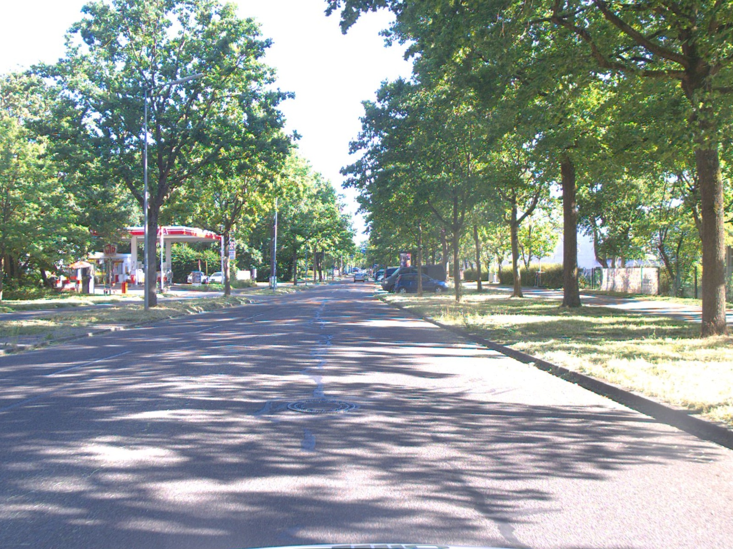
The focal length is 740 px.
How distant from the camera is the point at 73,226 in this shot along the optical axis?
1548 inches

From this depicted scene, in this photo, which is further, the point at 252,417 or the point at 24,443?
the point at 252,417

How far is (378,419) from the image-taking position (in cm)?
783

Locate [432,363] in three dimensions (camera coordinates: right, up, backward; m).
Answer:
(1.12, -1.45, -12.70)

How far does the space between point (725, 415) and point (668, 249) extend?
33168mm

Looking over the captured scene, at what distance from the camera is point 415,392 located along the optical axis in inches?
375

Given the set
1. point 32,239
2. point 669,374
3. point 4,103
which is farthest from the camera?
point 4,103

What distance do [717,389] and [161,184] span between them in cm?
2680

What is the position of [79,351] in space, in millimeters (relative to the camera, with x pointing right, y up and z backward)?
(-6322, -1614, -16212)

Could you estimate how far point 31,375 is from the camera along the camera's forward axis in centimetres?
1213

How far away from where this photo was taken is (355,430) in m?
7.22

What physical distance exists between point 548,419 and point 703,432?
4.98 feet

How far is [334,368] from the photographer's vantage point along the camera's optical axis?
11.7 m

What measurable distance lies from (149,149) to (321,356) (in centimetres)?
2017

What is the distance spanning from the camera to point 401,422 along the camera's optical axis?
7.63 metres

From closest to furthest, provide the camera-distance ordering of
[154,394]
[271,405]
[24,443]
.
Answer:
[24,443]
[271,405]
[154,394]

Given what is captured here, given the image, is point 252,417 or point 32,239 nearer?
point 252,417

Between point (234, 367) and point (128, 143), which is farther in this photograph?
point (128, 143)

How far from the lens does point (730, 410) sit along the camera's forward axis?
25.6 feet

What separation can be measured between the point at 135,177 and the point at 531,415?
24954 millimetres

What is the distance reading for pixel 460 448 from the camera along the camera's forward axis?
6596mm

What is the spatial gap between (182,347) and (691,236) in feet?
99.3

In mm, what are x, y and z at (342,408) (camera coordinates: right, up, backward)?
(-265, -1427, -8233)
